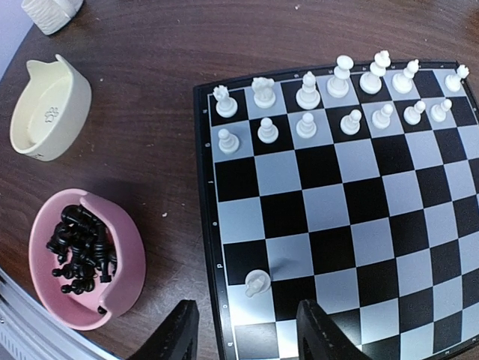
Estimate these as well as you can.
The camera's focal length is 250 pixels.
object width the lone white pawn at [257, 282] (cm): 2
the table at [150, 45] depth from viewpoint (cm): 27
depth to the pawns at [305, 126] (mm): 180
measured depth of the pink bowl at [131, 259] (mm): 181
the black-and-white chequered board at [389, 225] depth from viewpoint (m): 0.17
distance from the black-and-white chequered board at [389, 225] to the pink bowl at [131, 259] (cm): 20
